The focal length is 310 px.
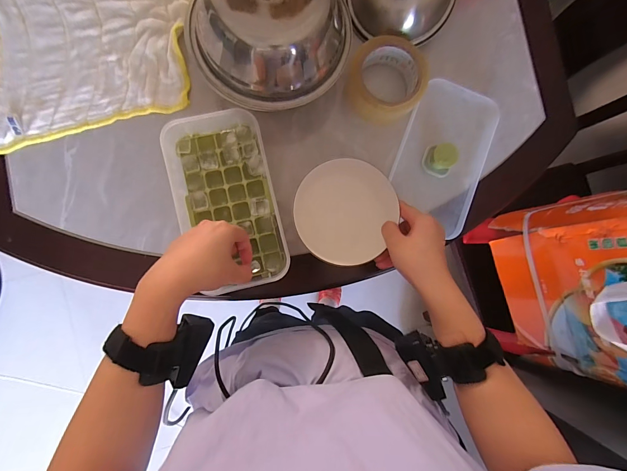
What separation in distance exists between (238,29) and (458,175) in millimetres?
343

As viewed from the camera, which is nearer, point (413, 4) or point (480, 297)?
point (413, 4)

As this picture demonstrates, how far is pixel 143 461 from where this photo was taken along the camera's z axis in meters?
0.27

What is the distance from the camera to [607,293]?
0.43 meters

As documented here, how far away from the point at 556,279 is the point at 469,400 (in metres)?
0.42

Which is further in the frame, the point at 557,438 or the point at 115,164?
the point at 115,164

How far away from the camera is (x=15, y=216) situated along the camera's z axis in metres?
0.41

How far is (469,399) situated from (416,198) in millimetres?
255

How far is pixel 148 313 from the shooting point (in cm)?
26.7

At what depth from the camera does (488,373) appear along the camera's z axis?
29.4 centimetres

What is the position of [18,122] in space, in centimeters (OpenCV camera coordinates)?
(-38.4, -14.7, 40.6)

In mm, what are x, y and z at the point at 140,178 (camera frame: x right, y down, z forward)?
(-235, -78, 424)

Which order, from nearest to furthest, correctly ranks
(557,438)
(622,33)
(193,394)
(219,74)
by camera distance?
(557,438)
(219,74)
(193,394)
(622,33)

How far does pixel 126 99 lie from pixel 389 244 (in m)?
0.40

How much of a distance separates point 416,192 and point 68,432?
1.493 ft

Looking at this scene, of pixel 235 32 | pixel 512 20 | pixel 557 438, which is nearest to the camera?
pixel 557 438

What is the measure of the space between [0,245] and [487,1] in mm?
765

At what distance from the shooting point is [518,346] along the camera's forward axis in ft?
2.30

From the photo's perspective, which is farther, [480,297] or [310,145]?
[480,297]

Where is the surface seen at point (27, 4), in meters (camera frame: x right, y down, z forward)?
(-0.381, -0.308, 0.416)

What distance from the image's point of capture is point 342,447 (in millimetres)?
198

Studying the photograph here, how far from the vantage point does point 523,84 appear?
475 mm

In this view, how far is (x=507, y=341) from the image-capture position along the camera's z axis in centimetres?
72.5
